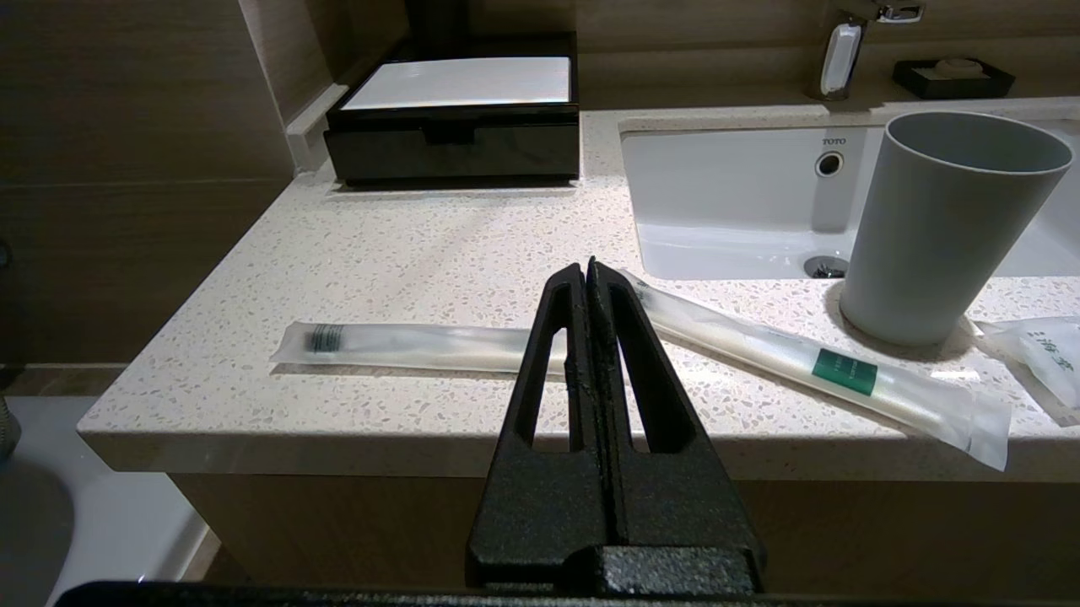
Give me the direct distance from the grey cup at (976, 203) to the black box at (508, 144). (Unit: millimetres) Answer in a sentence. Taking depth into account, the grey cup at (976, 203) and the black box at (508, 144) are 321 millimetres apart.
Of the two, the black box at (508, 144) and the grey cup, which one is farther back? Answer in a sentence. For the black box at (508, 144) versus the grey cup, the deeper object is the black box.
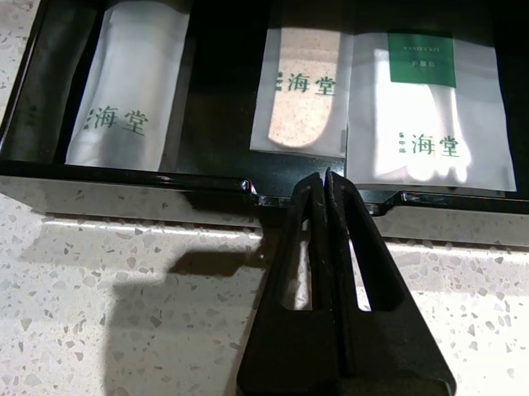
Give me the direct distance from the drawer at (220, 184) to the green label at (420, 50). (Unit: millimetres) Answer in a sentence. Taking depth into account, the drawer at (220, 184) and the green label at (420, 50) are 114 millimetres apart.
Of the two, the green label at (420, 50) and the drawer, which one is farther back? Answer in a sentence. For the green label at (420, 50) versus the drawer, the deeper object is the green label.
